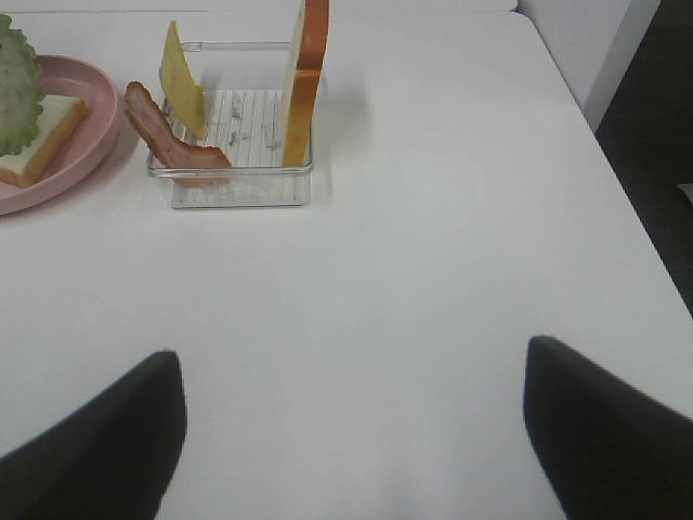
1. Work out how far point 604,104 is from the camera's viewpoint.
A: 601 millimetres
B: 412 millimetres
C: 877 millimetres
A
2. How far would I have to move to get from point 569,165 to point 420,220 in a straight line?
A: 88 millimetres
B: 164 millimetres
B
3. point 180,466 vs point 158,479, which is further away
A: point 158,479
B: point 180,466
B
4. Which is farther away in this picture, point 585,306 or point 569,165?
A: point 585,306
B: point 569,165
B
5. How far from the camera would you say point 315,221 is?
A: 215 millimetres
B: 463 millimetres
C: 100 millimetres
B
6. Let me know the depth of point 420,220.
A: 120 millimetres
B: 189 millimetres
C: 467 millimetres
D: 297 millimetres
C
7. What distance separates point 585,306 from point 315,221?
A: 224 millimetres
B: 106 millimetres
A
8. Checking: how far is point 158,479 from point 180,466?
A: 257 millimetres
B: 411 millimetres
C: 1050 millimetres
D: 657 millimetres
A
